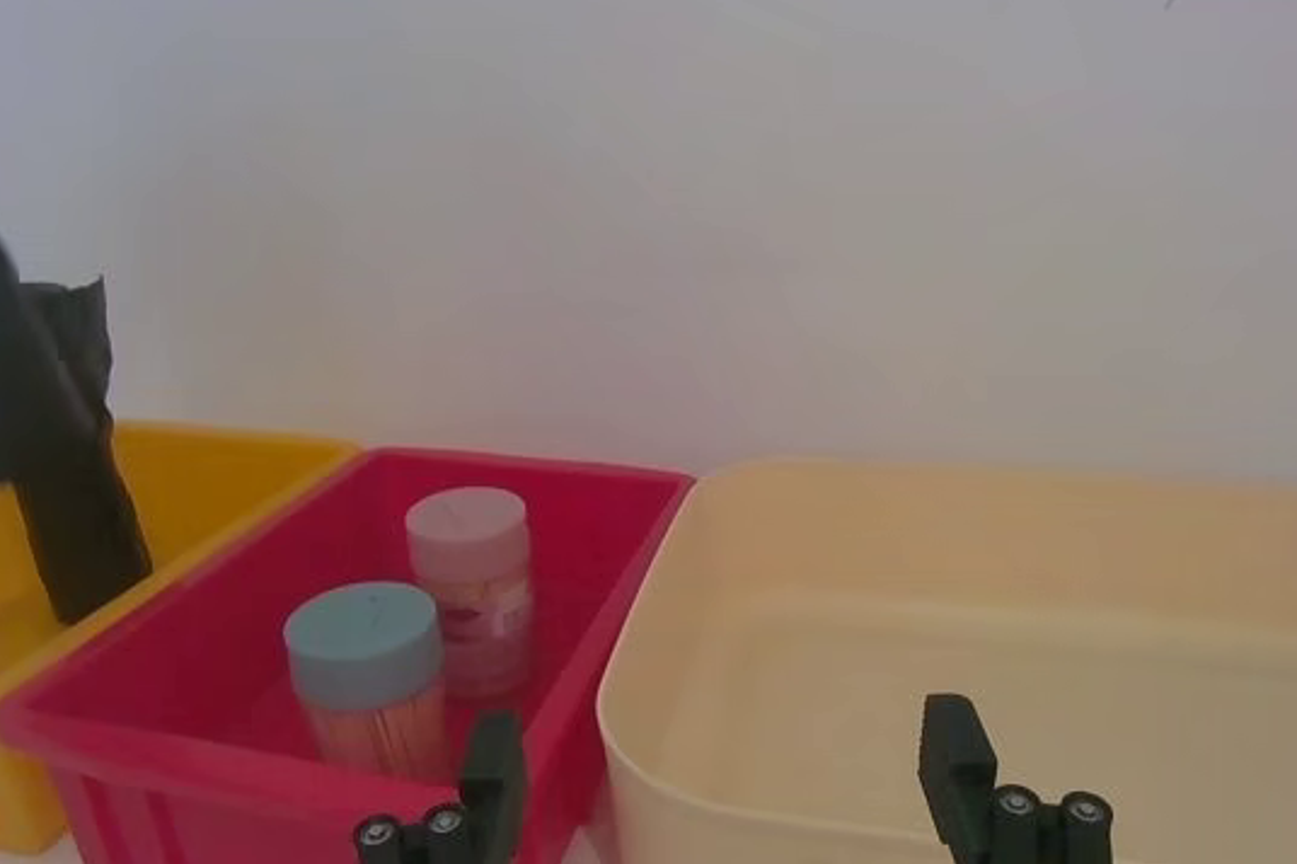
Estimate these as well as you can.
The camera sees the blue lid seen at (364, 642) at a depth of 30.3cm.
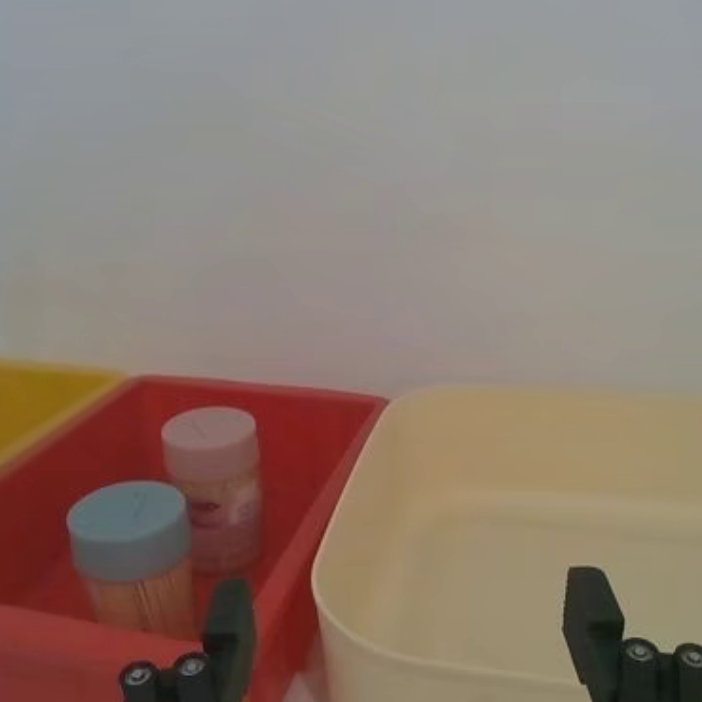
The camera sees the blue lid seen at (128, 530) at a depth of 30.4cm.
